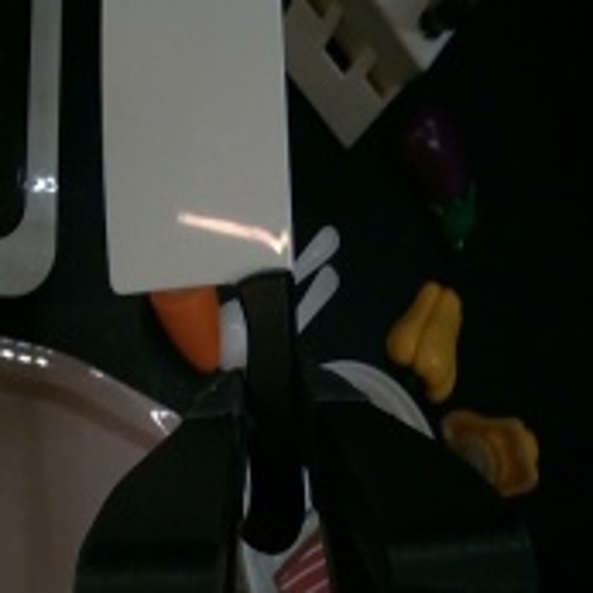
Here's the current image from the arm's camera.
| the spot at pixel (11, 337) distance to camera | 25.4 cm |
| the spot at pixel (358, 354) distance to camera | 34.4 cm |
| the spot at pixel (313, 197) distance to camera | 35.4 cm |
| the spot at pixel (464, 371) distance to camera | 38.0 cm |
| the spot at pixel (15, 63) distance to camera | 26.1 cm |
